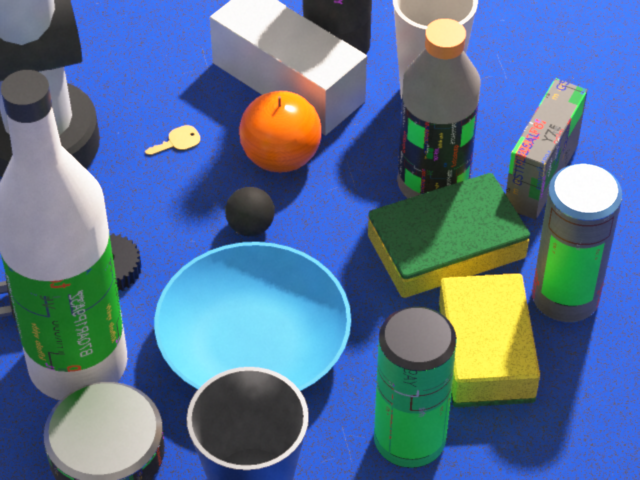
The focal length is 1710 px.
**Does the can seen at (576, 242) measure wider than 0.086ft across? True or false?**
true

